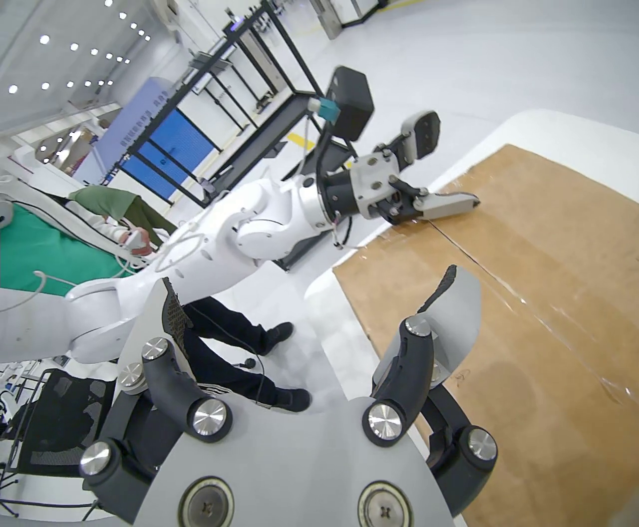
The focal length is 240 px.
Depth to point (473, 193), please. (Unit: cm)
about 23.7cm
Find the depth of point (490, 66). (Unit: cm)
about 138.6cm
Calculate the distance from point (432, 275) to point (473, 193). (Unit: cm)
about 10.2cm
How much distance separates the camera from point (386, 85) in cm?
about 200.2cm
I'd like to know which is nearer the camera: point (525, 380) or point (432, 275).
point (525, 380)
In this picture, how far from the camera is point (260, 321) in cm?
about 161.1cm
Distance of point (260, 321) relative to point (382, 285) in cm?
about 146.1cm
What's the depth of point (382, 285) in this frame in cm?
about 24.9cm
